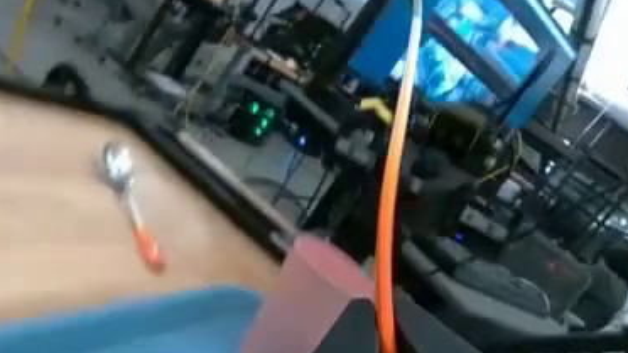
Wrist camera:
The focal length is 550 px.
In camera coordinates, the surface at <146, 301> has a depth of 40 centimeters.
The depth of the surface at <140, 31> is 496 centimeters.
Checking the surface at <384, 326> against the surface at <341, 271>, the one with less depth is the surface at <384, 326>.
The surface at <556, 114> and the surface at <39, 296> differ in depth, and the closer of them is the surface at <39, 296>.
